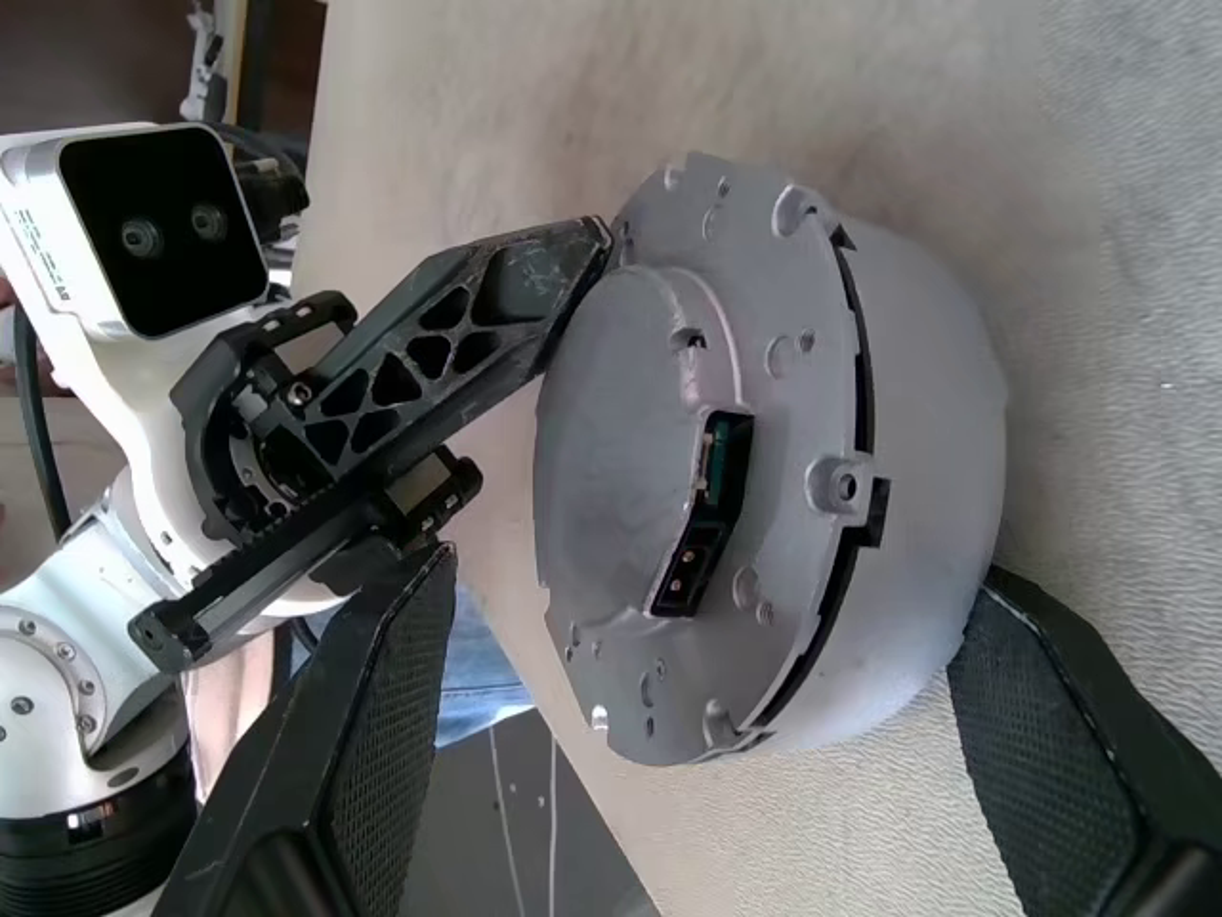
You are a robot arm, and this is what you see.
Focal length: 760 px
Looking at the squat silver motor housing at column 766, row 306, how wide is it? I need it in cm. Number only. 7.0
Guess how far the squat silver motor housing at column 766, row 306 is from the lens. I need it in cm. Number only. 8.9
